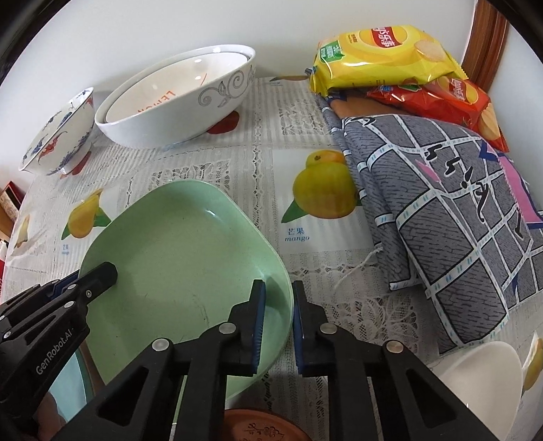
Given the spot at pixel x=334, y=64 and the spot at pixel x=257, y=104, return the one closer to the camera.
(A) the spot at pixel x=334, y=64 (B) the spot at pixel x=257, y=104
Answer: A
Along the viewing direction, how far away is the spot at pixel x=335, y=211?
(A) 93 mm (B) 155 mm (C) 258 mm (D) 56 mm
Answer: B
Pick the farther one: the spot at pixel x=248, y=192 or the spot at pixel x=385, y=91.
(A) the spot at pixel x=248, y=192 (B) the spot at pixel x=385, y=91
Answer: B
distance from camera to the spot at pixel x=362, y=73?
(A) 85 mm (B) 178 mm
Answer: B
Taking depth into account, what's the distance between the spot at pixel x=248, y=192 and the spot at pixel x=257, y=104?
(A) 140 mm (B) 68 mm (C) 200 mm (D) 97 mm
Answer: A
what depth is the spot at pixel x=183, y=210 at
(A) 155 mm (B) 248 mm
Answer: A
